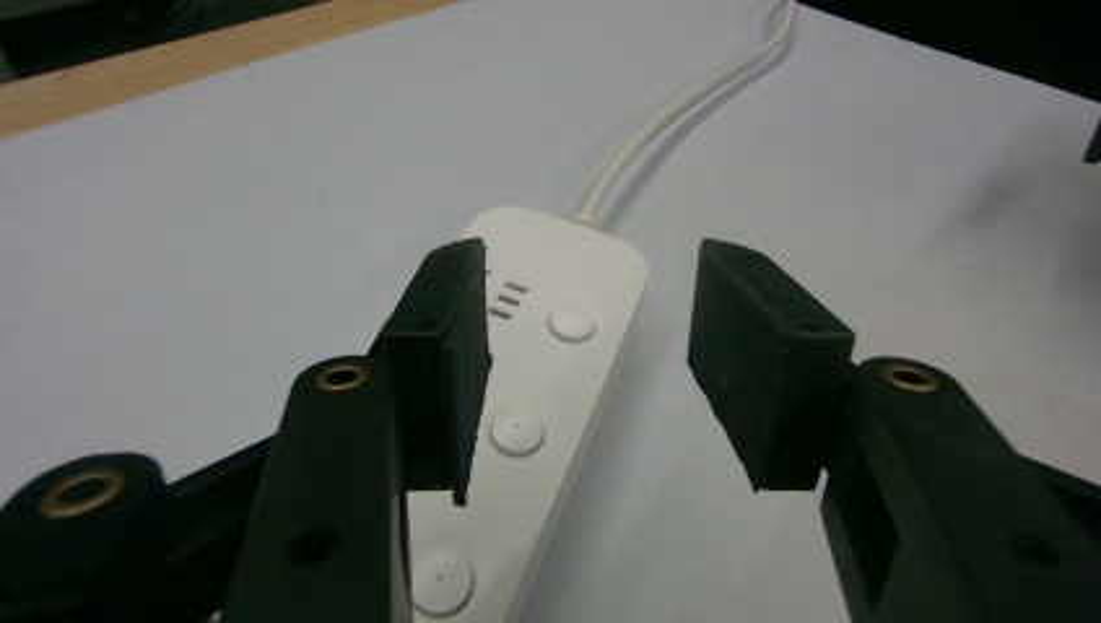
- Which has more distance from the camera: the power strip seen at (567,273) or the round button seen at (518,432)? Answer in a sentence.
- The power strip lies farther out.
